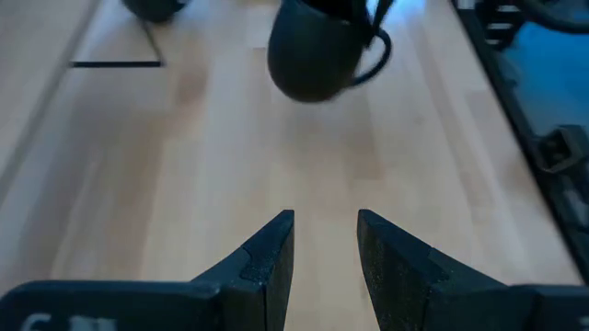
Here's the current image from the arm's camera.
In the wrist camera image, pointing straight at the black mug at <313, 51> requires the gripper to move up.
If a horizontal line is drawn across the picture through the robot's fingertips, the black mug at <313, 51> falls above it.
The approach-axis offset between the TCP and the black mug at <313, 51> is 8 inches.
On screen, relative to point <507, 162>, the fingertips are lower.
